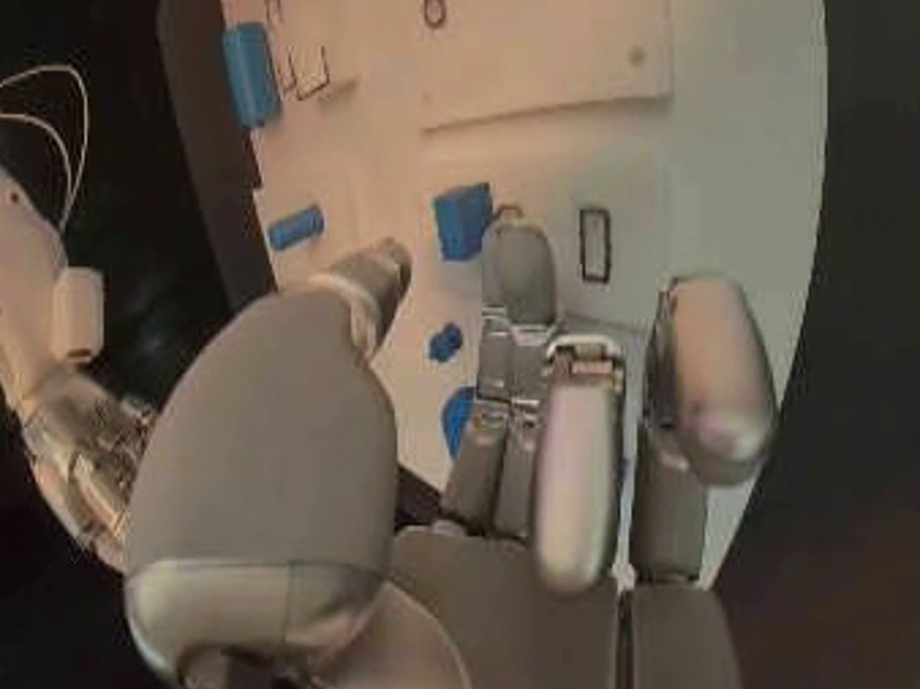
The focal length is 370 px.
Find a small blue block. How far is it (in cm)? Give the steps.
Position in the image: (246, 47)
Opposite edges: (241, 24), (261, 126)
Span in pixels = sqrt((261 - 241)^2 + (126 - 24)^2) = 104 px
Physical span ≈ 6.4 cm
Depth = focal length * physical span / span in pixels = 370 * 6.4 / 104 = 22.8 cm
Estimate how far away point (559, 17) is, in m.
0.103
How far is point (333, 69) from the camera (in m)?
0.176
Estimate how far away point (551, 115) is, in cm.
12.4
